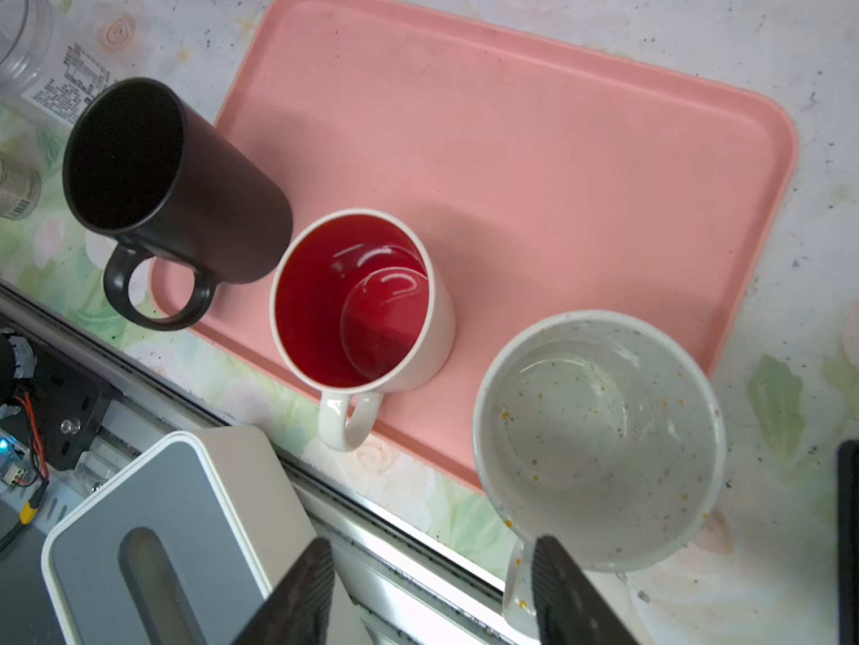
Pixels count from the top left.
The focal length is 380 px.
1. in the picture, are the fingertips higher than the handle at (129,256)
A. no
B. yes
A. no
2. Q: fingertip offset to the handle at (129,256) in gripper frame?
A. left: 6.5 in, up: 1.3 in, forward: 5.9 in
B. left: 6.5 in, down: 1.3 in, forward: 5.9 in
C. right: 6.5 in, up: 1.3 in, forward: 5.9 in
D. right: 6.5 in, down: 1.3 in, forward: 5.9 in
A. left: 6.5 in, up: 1.3 in, forward: 5.9 in
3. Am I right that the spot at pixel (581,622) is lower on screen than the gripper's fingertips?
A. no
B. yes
B. yes
